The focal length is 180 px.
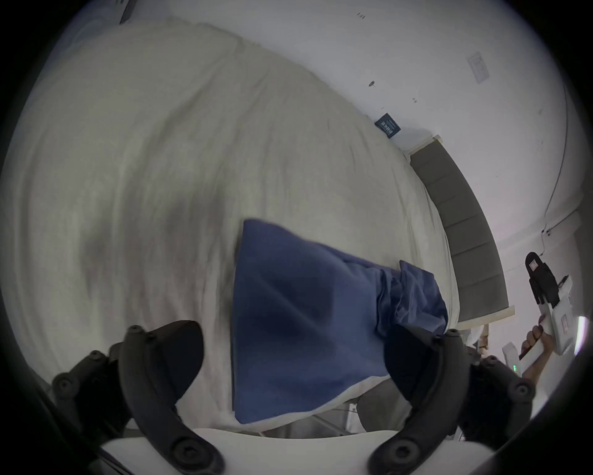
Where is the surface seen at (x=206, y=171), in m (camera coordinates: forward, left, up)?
(0.139, 0.082, 0.061)

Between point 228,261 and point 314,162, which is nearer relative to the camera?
point 228,261

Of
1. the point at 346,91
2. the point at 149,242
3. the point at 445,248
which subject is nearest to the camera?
the point at 149,242

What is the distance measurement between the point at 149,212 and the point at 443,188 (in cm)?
121.0

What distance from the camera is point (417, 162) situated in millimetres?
955

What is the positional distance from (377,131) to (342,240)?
855 millimetres

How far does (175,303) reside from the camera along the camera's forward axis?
94 millimetres

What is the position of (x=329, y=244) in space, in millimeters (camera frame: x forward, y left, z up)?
(209, -39, -7)

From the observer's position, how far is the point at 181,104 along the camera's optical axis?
5.42 inches

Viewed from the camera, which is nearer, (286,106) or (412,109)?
(286,106)

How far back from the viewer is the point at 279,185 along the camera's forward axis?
0.621 ft

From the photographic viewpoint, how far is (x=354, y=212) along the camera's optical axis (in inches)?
10.66

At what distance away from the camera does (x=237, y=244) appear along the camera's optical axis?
138 millimetres

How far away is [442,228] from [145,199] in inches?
42.12

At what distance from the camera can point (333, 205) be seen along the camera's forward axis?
0.784 feet

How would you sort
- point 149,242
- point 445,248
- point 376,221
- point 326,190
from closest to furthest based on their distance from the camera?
point 149,242 → point 326,190 → point 376,221 → point 445,248

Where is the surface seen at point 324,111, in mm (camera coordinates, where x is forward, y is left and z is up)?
(369, -70, 322)

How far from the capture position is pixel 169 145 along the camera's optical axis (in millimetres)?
121

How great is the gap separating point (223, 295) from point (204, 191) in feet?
0.282

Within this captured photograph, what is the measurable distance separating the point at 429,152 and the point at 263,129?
1.254m

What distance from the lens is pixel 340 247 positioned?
22.1 cm

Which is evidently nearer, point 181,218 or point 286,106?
point 181,218
